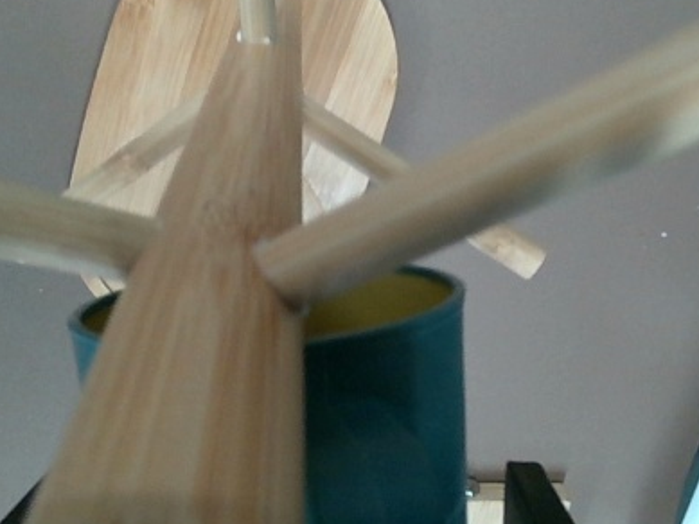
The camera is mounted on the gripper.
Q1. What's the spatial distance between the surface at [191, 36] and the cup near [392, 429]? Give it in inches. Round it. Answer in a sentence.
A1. distance from the surface at [191, 36] to the cup near [392, 429] is roughly 9 in

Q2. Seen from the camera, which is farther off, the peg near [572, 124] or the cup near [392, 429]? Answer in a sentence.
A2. As for the peg near [572, 124] and the cup near [392, 429], the farther away is the cup.

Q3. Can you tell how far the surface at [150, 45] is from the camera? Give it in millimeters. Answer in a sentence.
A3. From the lens, the surface at [150, 45] is about 301 mm away.

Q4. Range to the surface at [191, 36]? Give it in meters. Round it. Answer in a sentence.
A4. The z-distance from the camera to the surface at [191, 36] is 0.30 m.

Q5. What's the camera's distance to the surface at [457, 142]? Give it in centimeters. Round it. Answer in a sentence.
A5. In camera coordinates, the surface at [457, 142] has a depth of 34 cm.

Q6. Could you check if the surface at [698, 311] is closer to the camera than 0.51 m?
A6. yes

